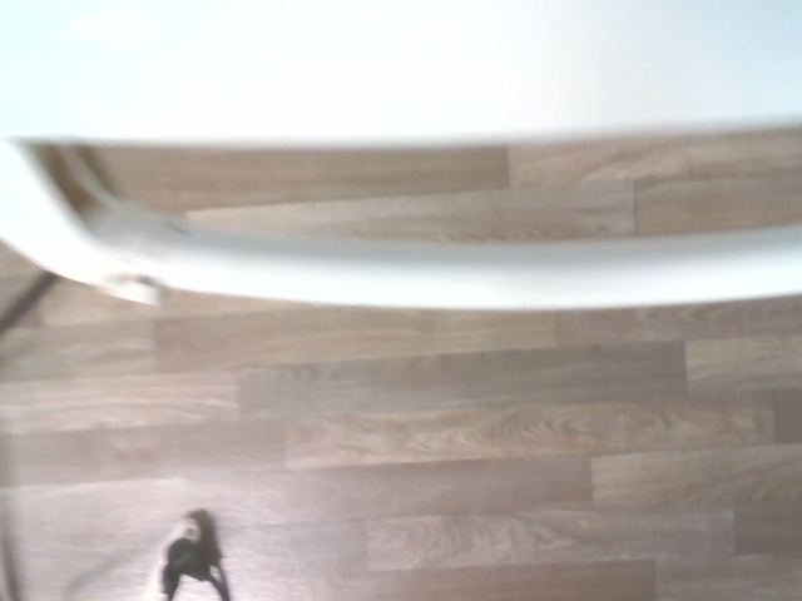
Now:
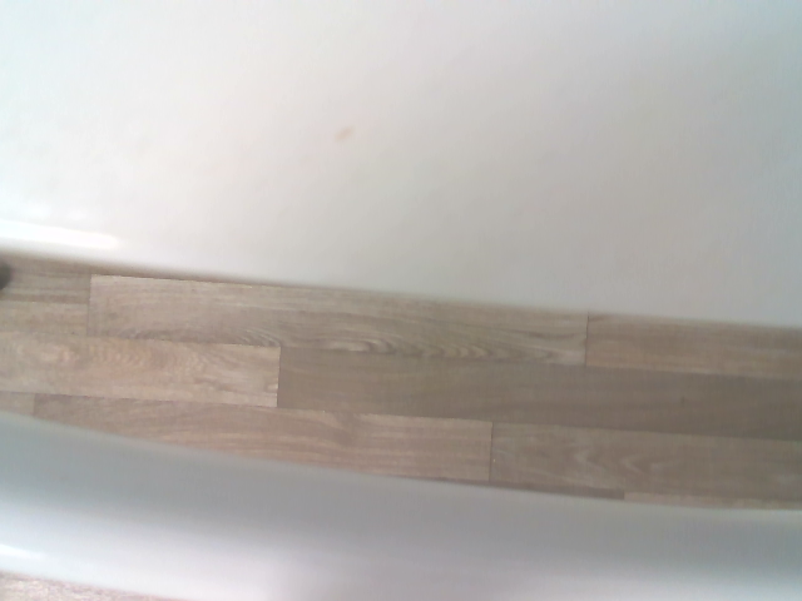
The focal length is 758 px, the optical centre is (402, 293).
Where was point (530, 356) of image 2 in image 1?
[584, 231]
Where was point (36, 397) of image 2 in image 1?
[155, 322]
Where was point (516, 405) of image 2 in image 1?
hidden
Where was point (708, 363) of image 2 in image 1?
[753, 215]
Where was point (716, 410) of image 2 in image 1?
hidden
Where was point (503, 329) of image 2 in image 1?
[556, 210]
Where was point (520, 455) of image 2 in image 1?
[585, 321]
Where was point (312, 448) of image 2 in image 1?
[397, 338]
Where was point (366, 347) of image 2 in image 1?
[433, 242]
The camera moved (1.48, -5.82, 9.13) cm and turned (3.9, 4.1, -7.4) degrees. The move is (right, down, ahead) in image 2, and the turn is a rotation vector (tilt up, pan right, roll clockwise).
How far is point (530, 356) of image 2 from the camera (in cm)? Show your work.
In image 1: (584, 231)
Lens distortion: small
With the camera's turn undone = (584, 231) rotated by (-3.9, -4.1, 7.4) degrees = (530, 303)
Parallax in y = 303 - 356 = -53 px
Pixels from centre = 303 - 293 = 10 px
Depth = (focal length * move down - pixels from centre * move ahead) / parallax = (758 * (-5.82) - 10 * 9.13) / (-53) = (-4411.56 - 91.3) / (-53) = -4502.86 / (-53) = 85.0 cm
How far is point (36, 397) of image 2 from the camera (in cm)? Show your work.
In image 1: (155, 322)
Lens distortion: small
With the camera's turn undone = (155, 322) rotated by (-3.9, -4.1, 7.4) degrees = (87, 339)
Parallax in y = 339 - 397 = -58 px
Pixels from centre = 339 - 293 = 46 px
Depth = (focal length * move down - pixels from centre * move ahead) / parallax = (758 * (-5.82) - 46 * 9.13) / (-58) = (-4411.56 - 419.98) / (-58) = -4831.54 / (-58) = 83.3 cm
